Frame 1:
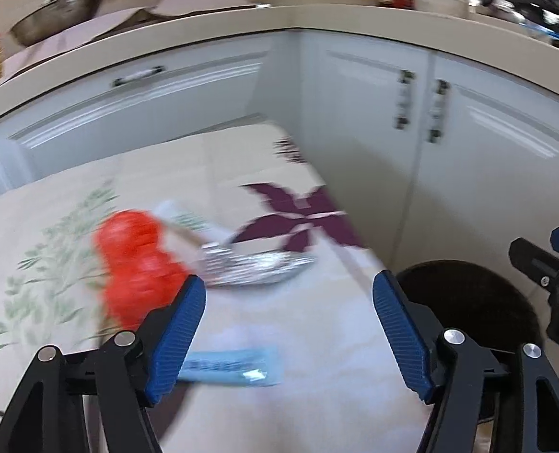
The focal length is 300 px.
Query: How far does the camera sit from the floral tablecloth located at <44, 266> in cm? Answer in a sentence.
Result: In this image, the depth of the floral tablecloth located at <44, 266> is roughly 22.7 cm.
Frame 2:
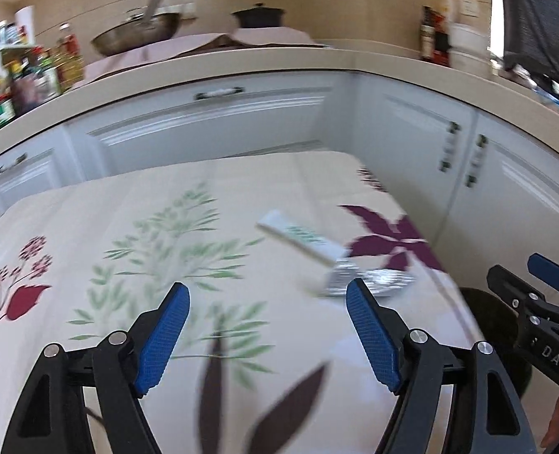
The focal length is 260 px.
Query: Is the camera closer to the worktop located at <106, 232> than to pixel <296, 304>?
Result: No.
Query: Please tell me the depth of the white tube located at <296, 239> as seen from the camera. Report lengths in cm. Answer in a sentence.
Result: The camera sees the white tube located at <296, 239> at a depth of 23.8 cm.
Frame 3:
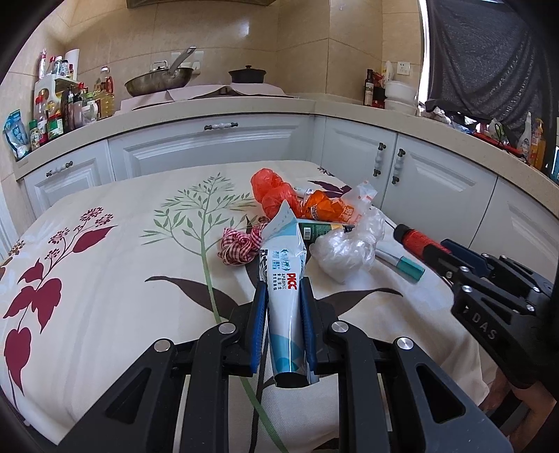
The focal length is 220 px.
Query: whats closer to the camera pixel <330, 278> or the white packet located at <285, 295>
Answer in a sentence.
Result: Of pixel <330, 278> and the white packet located at <285, 295>, nearest the camera position is the white packet located at <285, 295>.
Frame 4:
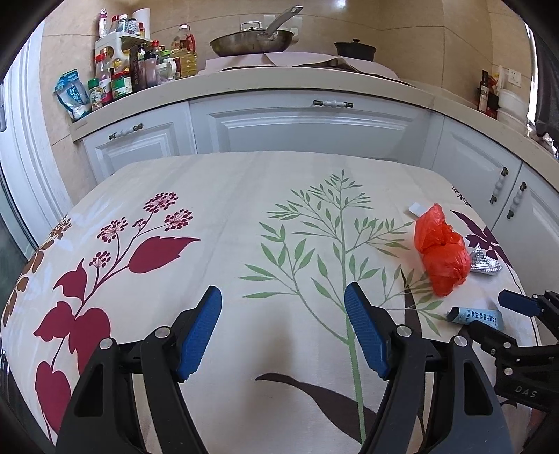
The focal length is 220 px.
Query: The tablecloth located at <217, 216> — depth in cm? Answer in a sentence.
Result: The range from the camera to the tablecloth located at <217, 216> is 24.2 cm.
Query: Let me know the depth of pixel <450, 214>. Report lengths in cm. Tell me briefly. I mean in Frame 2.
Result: The camera's distance to pixel <450, 214> comes out to 51.4 cm.
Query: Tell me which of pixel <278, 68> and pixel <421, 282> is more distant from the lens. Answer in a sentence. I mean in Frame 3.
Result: Between pixel <421, 282> and pixel <278, 68>, the one that lies farther from the camera is pixel <278, 68>.
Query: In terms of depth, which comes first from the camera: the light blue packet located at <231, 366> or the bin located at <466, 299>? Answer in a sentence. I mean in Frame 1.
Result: The light blue packet located at <231, 366> and the bin located at <466, 299> differ in depth, and the closer of them is the light blue packet.
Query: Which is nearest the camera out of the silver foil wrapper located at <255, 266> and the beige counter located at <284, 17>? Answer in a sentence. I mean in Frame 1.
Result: Looking at the silver foil wrapper located at <255, 266> and the beige counter located at <284, 17>, what sits nearer the lens is the silver foil wrapper.
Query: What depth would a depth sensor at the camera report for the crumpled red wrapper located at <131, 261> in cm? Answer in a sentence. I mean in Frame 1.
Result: The range from the camera to the crumpled red wrapper located at <131, 261> is 17.5 cm.
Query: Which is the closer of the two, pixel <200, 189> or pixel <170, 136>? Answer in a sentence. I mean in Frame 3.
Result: When pixel <200, 189> and pixel <170, 136> are compared by distance to the camera, the closer is pixel <200, 189>.
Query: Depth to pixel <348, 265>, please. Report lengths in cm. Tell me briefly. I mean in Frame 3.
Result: The camera sees pixel <348, 265> at a depth of 18.2 cm.
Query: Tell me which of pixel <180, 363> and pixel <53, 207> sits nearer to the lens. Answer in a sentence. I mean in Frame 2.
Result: For pixel <180, 363> versus pixel <53, 207>, closer to the camera is pixel <180, 363>.
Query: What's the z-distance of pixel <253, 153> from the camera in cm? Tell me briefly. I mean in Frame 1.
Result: The camera's distance to pixel <253, 153> comes out to 35.5 cm.
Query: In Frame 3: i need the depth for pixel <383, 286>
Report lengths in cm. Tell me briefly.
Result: Along the camera's viewing axis, pixel <383, 286> is 18.9 cm out.
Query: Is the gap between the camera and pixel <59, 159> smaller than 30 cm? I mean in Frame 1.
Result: No.
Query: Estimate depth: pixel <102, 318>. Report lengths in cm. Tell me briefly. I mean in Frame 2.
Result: The camera's distance to pixel <102, 318> comes out to 17.2 cm.
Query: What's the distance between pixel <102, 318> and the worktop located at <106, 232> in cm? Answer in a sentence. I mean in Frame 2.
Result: The estimated distance from the worktop located at <106, 232> to pixel <102, 318> is 13.1 cm.
